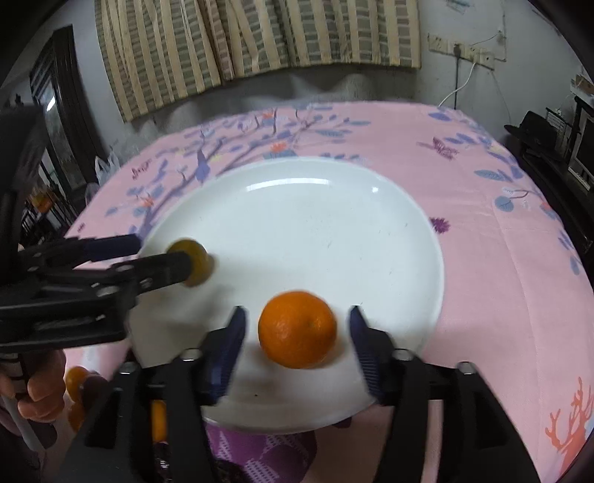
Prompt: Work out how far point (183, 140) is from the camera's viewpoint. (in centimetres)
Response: 46.6 cm

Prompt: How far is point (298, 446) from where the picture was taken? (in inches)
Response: 4.0 in

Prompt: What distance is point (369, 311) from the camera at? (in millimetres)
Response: 149 mm

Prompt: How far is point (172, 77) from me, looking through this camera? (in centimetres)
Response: 68.5 cm

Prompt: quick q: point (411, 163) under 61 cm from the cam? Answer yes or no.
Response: yes

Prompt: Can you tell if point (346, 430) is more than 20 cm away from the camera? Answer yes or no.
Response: no

